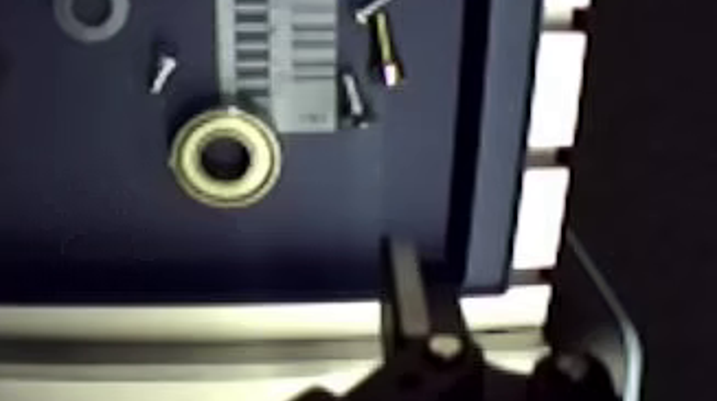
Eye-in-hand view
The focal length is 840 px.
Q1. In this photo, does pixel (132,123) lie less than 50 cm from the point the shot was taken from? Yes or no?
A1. Yes.

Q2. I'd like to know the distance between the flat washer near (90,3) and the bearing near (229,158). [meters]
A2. Approximately 0.066 m.

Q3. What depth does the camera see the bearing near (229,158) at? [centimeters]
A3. Approximately 26.5 cm.

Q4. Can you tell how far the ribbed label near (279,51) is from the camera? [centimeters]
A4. Approximately 25.0 cm.

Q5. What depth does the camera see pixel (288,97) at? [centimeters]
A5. Approximately 25.8 cm.

